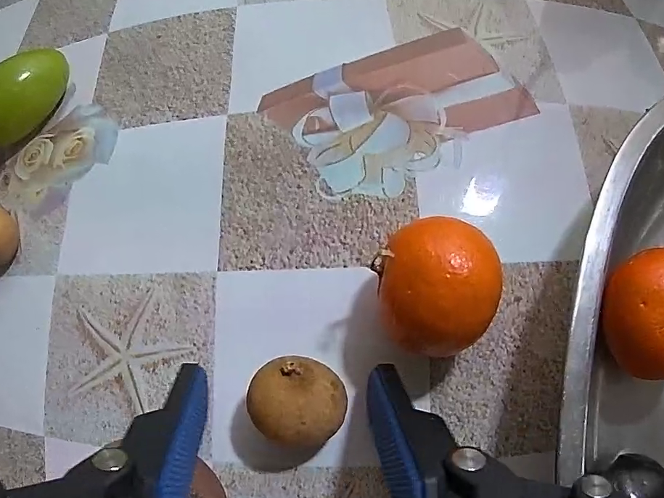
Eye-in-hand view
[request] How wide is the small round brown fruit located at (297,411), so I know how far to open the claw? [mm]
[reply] 25mm
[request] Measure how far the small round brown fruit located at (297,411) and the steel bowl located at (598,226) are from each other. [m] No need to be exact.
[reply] 0.09m
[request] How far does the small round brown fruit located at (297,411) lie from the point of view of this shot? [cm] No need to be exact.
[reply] 11cm
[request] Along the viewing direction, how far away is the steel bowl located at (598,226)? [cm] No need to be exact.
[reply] 10cm
